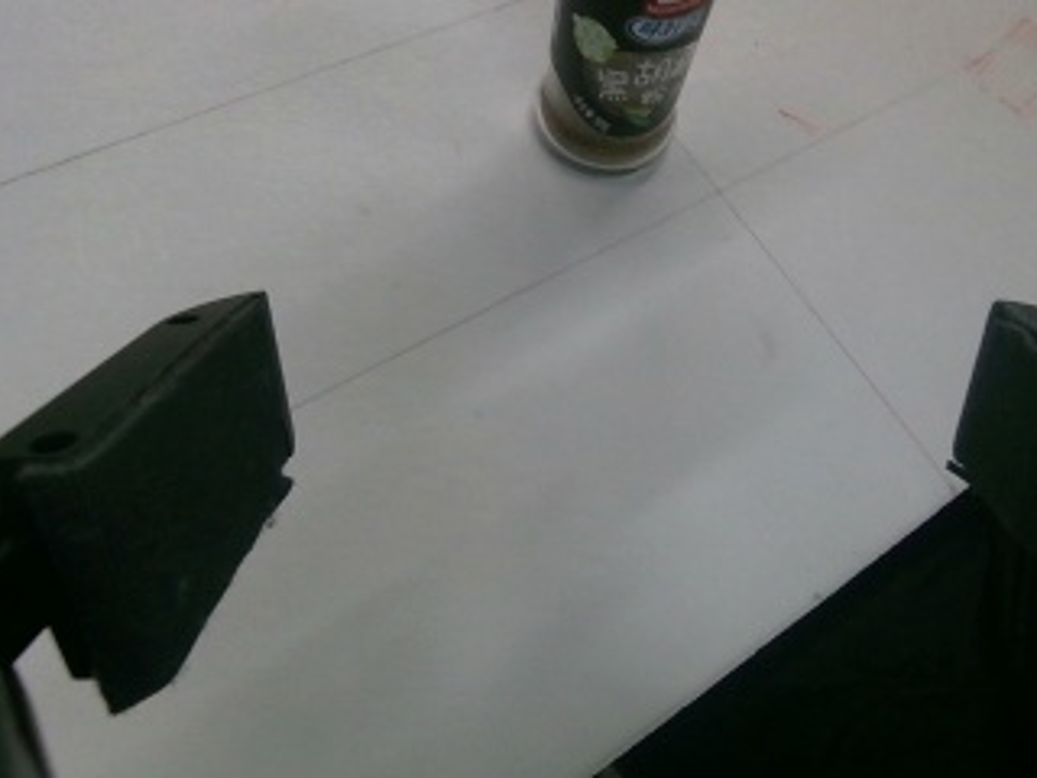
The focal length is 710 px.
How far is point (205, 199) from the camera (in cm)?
18.5
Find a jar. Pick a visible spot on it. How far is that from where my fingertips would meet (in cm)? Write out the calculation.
Where the fingertips would meet: at (611, 358), depth ≈ 10.8 cm
Jar: at (623, 79), depth ≈ 17.3 cm
Forward = object depth - fingertip depth = 17.3 - 10.8 = 6.5 cm
Right of the fingertips ≈ 0.6 cm
Down from the fingertips ≈ -7.2 cm
Straight-line distance = √(forward² + right² + down²) = √(6.5² + 0.6² + (-7.2)²) = 9.7 cm
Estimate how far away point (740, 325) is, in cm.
19.4
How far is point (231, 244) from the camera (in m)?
0.181
